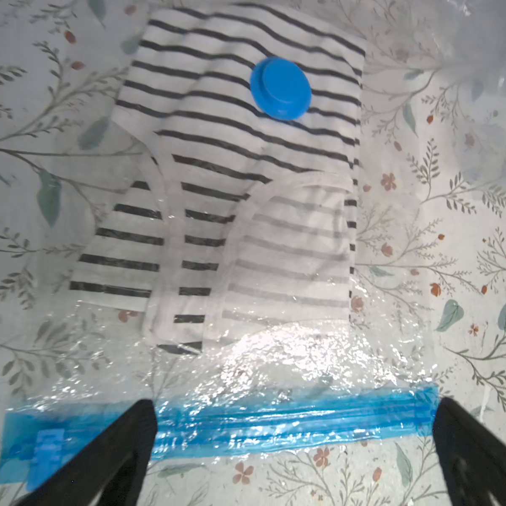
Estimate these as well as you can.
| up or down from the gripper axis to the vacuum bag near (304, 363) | down |
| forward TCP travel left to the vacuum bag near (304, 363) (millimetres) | 97 |
